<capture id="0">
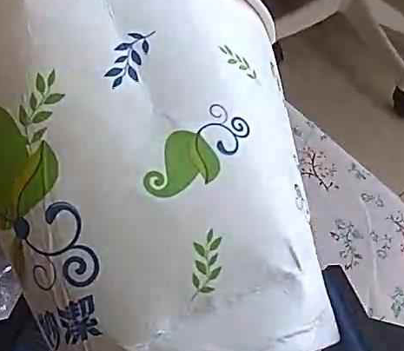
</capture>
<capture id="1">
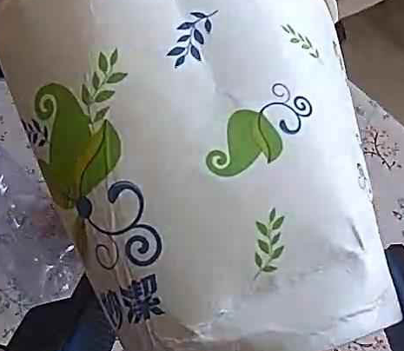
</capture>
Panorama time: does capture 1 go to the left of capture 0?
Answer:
Yes.
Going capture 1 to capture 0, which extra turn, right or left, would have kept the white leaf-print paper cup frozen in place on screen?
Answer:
Left.
